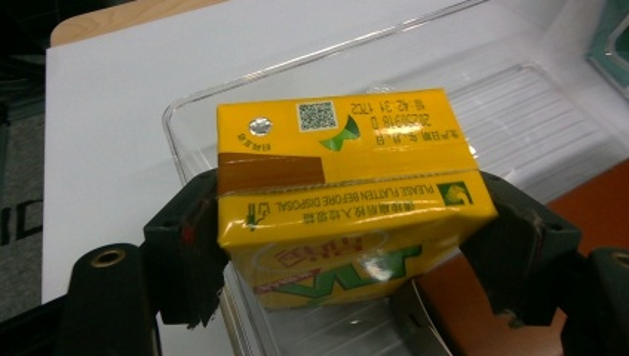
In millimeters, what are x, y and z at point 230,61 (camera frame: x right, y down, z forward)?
(-68, -95, 263)

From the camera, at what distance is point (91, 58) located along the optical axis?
26.9 centimetres

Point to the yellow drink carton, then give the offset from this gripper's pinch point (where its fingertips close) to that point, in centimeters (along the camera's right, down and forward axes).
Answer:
(349, 193), offset (-0.3, -0.3, -4.3)

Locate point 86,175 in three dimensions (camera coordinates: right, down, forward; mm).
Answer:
(-151, -1, 213)

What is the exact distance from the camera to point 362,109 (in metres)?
0.08

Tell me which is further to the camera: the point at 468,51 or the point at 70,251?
the point at 468,51

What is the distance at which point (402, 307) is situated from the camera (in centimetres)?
14.0

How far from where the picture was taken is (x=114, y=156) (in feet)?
0.72

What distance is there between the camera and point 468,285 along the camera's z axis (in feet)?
0.37

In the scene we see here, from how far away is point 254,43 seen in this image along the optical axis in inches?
10.75

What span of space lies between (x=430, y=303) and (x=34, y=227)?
1135 millimetres

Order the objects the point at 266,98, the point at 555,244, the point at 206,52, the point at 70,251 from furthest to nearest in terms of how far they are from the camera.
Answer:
the point at 206,52, the point at 266,98, the point at 70,251, the point at 555,244

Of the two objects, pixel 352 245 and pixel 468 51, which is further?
pixel 468 51

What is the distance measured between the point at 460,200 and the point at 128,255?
0.232 ft

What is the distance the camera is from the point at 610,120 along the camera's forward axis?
21.9cm

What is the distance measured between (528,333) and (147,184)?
0.692 ft

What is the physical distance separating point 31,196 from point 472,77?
118.6cm

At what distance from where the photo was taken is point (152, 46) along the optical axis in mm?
274
